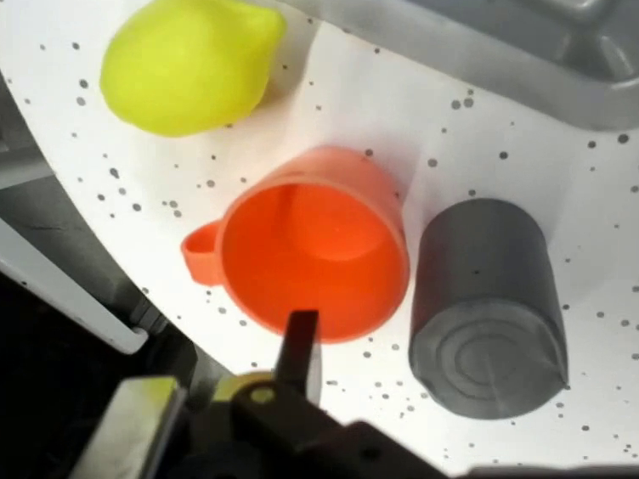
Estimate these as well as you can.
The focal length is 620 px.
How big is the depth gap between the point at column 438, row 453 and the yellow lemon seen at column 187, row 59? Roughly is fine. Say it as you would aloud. Ninety-three millimetres.
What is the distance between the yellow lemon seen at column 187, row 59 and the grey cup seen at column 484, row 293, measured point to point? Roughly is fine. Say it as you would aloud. Ninety-nine millimetres.
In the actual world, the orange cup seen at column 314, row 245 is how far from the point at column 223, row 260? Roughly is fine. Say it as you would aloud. Forty-three millimetres.
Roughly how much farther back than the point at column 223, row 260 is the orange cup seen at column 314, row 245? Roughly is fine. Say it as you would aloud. Thirty-four millimetres.
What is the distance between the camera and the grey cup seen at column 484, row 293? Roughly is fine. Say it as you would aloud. One hundred fifty-eight millimetres.
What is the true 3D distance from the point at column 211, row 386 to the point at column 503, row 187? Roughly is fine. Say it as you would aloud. Eight hundred ninety-four millimetres.
